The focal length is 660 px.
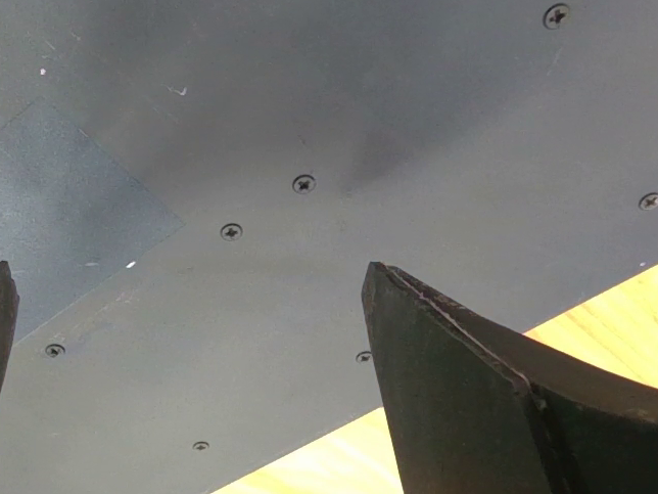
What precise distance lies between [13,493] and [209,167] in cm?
16.0

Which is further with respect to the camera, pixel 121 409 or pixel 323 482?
pixel 323 482

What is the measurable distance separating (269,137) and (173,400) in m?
0.104

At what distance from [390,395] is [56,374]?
0.375 ft

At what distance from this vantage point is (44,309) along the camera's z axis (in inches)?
7.04

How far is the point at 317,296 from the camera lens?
0.653 ft

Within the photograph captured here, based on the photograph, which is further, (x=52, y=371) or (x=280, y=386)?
(x=280, y=386)

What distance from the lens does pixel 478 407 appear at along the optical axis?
0.098 meters

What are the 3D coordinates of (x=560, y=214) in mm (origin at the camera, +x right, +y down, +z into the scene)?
(62, -10, 198)

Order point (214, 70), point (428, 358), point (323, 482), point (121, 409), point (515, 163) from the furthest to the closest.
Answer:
point (323, 482), point (121, 409), point (515, 163), point (214, 70), point (428, 358)

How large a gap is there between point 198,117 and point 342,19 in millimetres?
39

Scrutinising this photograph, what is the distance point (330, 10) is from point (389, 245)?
7.3 centimetres

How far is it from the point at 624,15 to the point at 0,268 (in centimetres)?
15.0

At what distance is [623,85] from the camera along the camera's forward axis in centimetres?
17.3

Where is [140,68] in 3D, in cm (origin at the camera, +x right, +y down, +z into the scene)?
(-4.1, -4.0, 13.9)

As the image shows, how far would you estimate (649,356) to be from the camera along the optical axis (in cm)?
33.6

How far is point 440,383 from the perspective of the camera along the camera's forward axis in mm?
111

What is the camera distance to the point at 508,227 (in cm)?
19.7

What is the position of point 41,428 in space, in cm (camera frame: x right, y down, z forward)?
(-9.6, 6.2, 21.2)

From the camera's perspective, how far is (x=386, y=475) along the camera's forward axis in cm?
36.0

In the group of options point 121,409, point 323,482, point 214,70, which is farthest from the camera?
point 323,482

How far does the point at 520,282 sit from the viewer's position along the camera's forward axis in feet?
0.700
